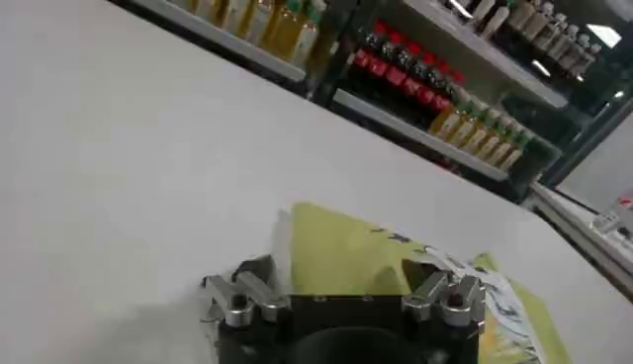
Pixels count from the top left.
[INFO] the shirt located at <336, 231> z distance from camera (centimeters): 29.9
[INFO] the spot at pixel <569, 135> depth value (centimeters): 125.4
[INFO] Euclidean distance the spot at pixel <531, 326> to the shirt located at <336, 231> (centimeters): 23.1
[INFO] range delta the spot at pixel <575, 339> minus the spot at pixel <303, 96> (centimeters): -64.3
